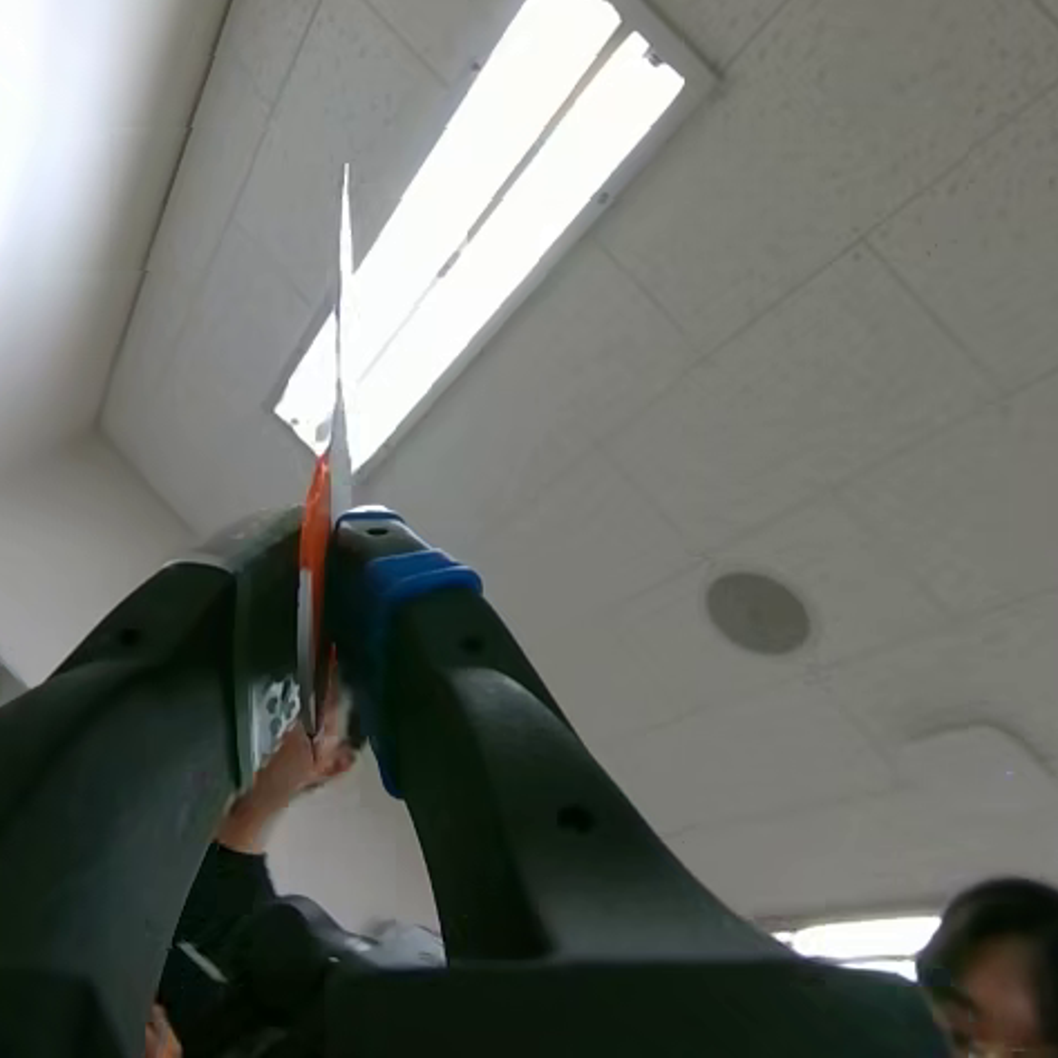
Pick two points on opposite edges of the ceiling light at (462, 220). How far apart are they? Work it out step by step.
Actual span ≈ 26.4 cm
Opposite edges: (412, 184), (538, 274)
Span in the image = √((538 − 412)² + (274 − 184)²) = 155 px
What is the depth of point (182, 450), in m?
2.378
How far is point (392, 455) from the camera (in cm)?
192.7
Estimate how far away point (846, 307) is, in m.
1.225
